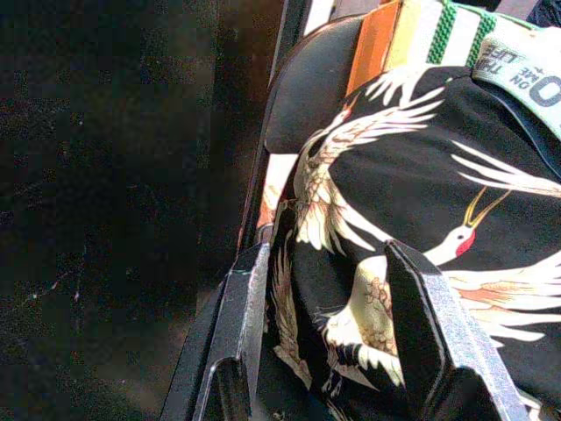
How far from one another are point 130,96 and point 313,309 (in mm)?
151

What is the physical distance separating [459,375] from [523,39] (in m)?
0.258

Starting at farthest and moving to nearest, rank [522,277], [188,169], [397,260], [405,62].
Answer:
[405,62], [188,169], [522,277], [397,260]

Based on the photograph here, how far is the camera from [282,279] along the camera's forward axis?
26.4cm

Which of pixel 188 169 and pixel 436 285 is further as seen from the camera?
pixel 188 169

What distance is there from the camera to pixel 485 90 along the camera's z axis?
23.5 cm

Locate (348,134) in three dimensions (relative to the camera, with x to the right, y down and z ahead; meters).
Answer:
(0.044, -0.051, 0.247)

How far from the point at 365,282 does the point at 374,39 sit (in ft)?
0.895

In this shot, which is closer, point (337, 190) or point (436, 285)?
point (436, 285)

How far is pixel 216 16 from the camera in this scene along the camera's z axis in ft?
0.620

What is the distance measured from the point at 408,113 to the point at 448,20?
0.144m

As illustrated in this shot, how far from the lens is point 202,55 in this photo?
0.625 feet

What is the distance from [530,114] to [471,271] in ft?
0.383

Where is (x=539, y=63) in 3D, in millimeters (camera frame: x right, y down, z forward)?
(160, -91, 225)

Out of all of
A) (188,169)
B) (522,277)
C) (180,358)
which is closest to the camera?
(180,358)

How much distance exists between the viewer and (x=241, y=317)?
79 mm

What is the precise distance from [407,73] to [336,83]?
0.175 metres

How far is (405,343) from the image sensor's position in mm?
90

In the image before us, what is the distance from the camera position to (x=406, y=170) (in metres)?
0.215

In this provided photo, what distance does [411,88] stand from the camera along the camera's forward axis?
25.1cm

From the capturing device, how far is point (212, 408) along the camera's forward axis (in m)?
0.067

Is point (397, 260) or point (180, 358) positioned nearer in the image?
point (180, 358)

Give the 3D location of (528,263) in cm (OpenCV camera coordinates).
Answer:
(12.3, 2.7, 18.0)
